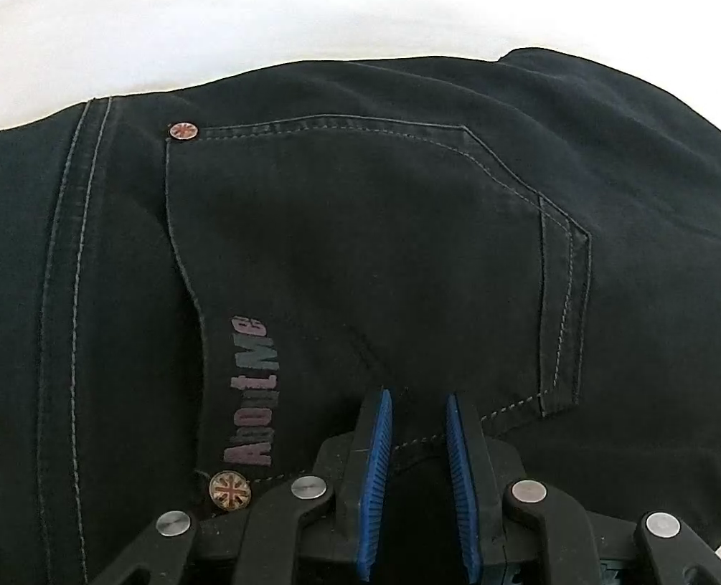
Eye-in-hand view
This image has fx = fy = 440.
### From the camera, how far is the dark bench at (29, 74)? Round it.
No dark bench in view, so I can't say.

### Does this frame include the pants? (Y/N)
Y

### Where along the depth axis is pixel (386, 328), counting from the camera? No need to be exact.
The depth is 132 mm.

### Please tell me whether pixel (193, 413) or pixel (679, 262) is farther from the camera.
Pixel (679, 262) is farther.

